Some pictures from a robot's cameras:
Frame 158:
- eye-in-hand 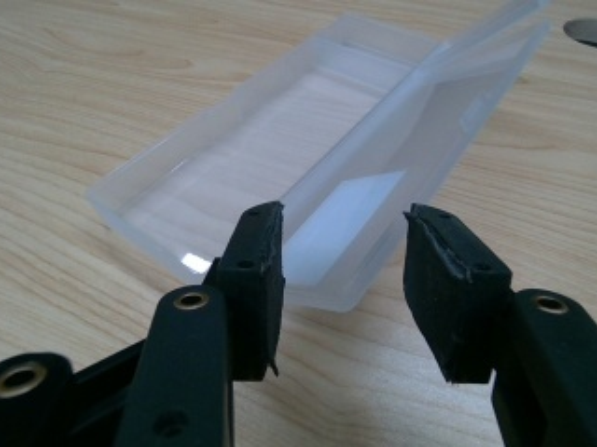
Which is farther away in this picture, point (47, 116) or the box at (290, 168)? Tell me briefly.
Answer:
Point (47, 116) is farther.
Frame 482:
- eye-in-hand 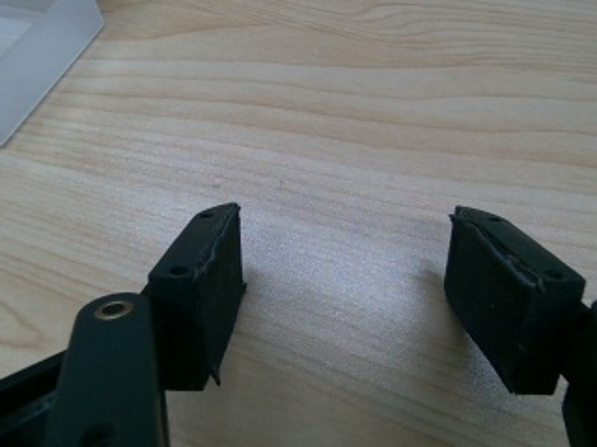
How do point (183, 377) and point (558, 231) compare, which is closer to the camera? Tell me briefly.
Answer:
Point (183, 377) is nearer.
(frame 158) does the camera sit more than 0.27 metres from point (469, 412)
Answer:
Nope
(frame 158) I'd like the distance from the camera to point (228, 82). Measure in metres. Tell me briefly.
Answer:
That's 0.264 metres.
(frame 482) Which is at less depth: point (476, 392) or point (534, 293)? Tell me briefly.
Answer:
It's point (534, 293).
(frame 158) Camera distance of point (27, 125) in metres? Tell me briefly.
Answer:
Around 0.242 metres.
